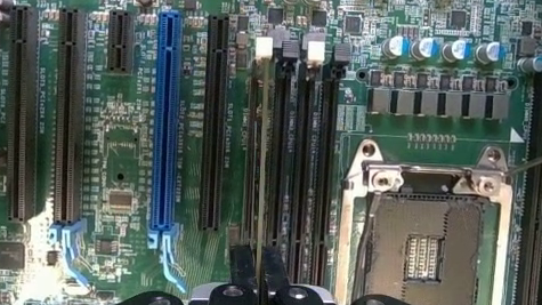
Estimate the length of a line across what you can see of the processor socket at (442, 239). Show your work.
Real span ≈ 7.7 cm
Edge pixels: (338, 233), (508, 243)
Apparent span = sqrt((508 - 338)^2 + (243 - 233)^2) = 170 px
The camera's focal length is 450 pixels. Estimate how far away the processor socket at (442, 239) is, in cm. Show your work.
Distance = focal length * real span / apparent span = 450 * 7.7 / 170 = 20.4 cm
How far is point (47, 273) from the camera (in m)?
0.196
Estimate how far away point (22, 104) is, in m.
0.181
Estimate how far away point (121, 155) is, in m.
0.193
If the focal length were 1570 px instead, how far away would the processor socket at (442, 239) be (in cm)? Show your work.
Distance = focal length * real span / apparent span = 1570 * 7.7 / 170 = 71.1 cm
